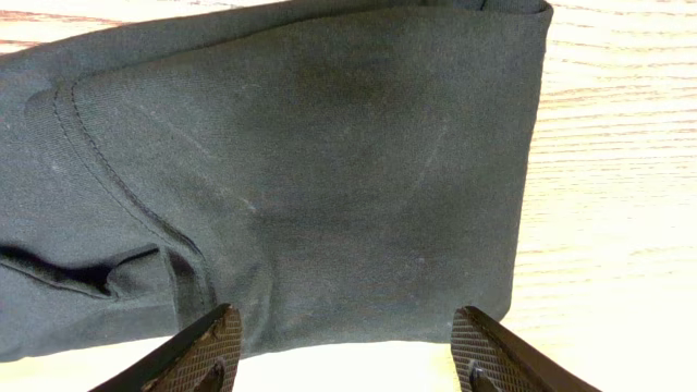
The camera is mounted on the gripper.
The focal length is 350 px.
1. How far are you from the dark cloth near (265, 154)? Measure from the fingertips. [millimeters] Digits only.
93
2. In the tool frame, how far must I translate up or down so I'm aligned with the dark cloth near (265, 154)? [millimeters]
up 21
